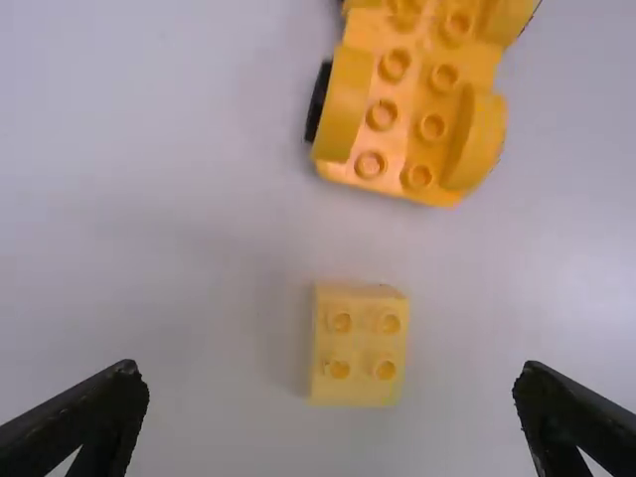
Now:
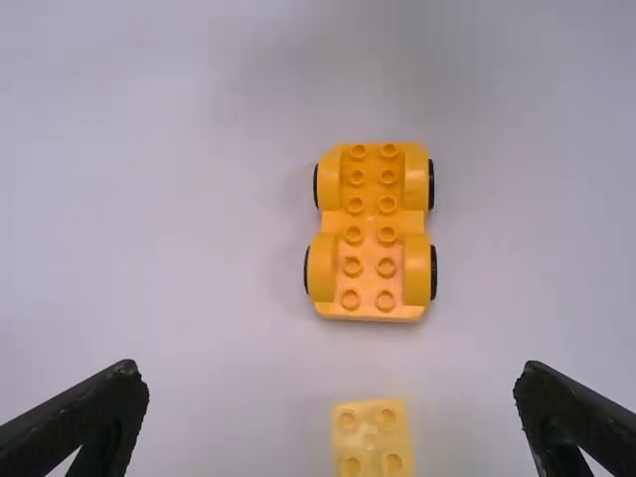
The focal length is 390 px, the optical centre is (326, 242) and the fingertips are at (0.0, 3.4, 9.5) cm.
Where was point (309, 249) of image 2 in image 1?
[329, 72]
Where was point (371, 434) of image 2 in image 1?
[368, 338]
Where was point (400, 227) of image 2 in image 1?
[467, 70]
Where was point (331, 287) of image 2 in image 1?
[352, 145]
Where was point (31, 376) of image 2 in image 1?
out of view
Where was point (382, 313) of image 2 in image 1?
[407, 192]
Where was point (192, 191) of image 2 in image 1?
out of view
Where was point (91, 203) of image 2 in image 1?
out of view
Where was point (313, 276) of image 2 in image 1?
[329, 123]
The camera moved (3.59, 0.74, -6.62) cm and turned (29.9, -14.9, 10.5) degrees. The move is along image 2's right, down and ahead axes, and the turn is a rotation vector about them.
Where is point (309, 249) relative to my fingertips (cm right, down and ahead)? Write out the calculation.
In image 1: (329, 72)
Lens distortion: small
Corrected for the turn = (329, 72) rotated by (-29.9, 14.9, -10.5) degrees = (419, 277)
Disparity in x = 419 - 309 = 110 px
Pixels from centre = 419 - 326 = 93 px
Depth = (focal length * move right - pixels from centre * move ahead) / disparity = (390 * 3.59 - 93 * (-6.62)) / 110 = (1400.1 - (-615.66)) / 110 = 2015.76 / 110 = 18.3 cm
Right of the camera = (x - centre x) * depth / focal length = (309 - 326) * 18.3 / 390 = -0.8 cm
Down from the camera = (y - centre y) * depth / focal length = (249 - 242) * 18.3 / 390 = 0.3 cm
From the fingertips = (right, down, depth) - fingertips = (-0.8, 0.3, 18.3) - (0.0, 3.4, 9.5) = (-0.8, -3.1, 8.8) cm
Between the fingers? no
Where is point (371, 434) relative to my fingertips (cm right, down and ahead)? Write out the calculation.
In image 1: (368, 338)
Lens distortion: small
Corrected for the turn = (368, 338) rotated by (-29.9, 14.9, -10.5) degrees = (564, 611)
Disparity in x = 564 - 371 = 193 px
Pixels from centre = 564 - 326 = 238 px
Depth = (focal length * move right - pixels from centre * move ahead) / disparity = (390 * 3.59 - 238 * (-6.62)) / 193 = (1400.1 - (-1575.56)) / 193 = 2975.66 / 193 = 15.4 cm
Right of the camera = (x - centre x) * depth / focal length = (371 - 326) * 15.4 / 390 = 1.8 cm
Down from the camera = (y - centre y) * depth / focal length = (434 - 242) * 15.4 / 390 = 7.6 cm
From the fingertips = (right, down, depth) - fingertips = (1.8, 7.6, 15.4) - (0.0, 3.4, 9.5) = (1.8, 4.2, 5.9) cm
Between the fingers? no
